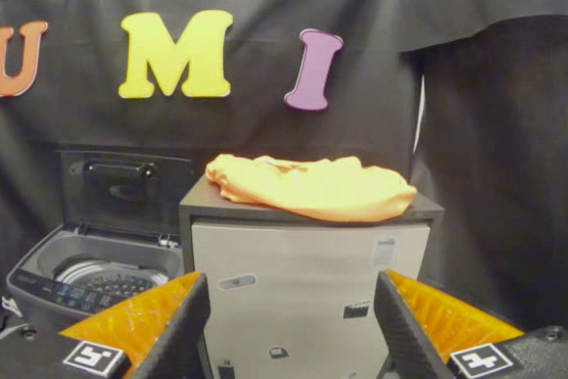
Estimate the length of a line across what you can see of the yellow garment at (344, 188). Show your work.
Actual size ≈ 28.4 cm
Edge pixels: (219, 187), (415, 190)
Apparent size = √((415 - 219)² + (190 - 187)²) = 196 px
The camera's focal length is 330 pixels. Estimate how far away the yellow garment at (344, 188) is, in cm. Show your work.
Distance from the camera = focal length · actual size / apparent size = 330 · 28.4 / 196 = 47.8 cm
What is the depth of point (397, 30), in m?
1.000
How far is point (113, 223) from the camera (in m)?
0.683
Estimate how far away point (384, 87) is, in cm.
101.3
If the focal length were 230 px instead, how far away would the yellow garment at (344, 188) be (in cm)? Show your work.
Distance from the camera = focal length · actual size / apparent size = 230 · 28.4 / 196 = 33.3 cm
